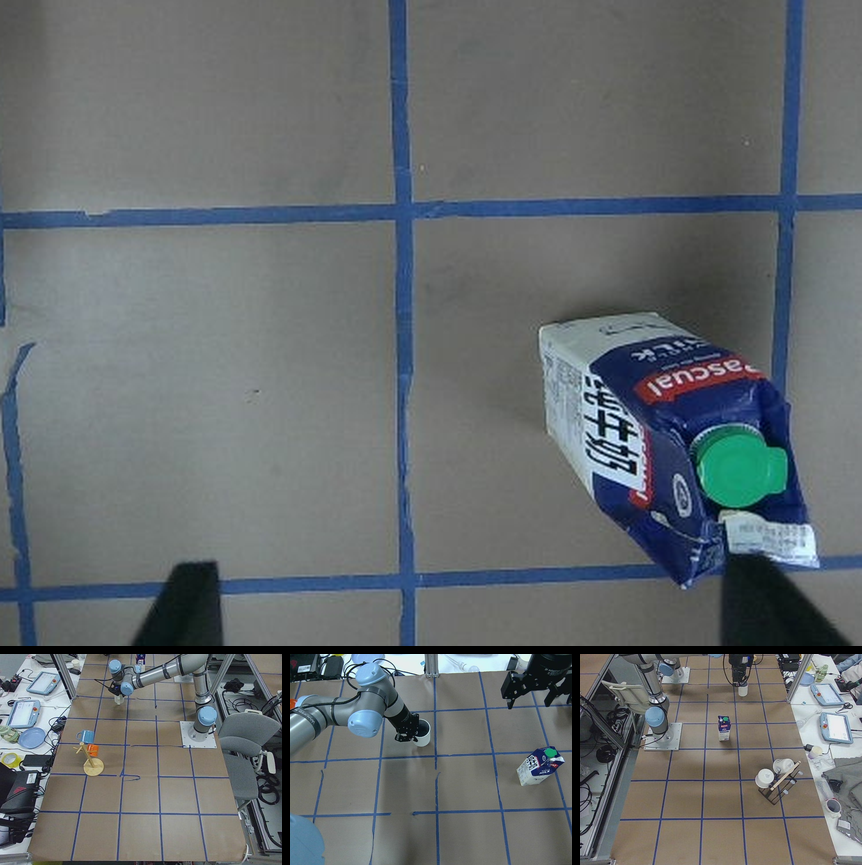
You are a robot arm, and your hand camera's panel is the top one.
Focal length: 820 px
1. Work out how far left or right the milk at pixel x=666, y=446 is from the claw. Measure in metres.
Maybe 0.098 metres to the right.
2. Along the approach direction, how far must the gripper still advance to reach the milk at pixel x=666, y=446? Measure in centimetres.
Looks like 18.6 centimetres.
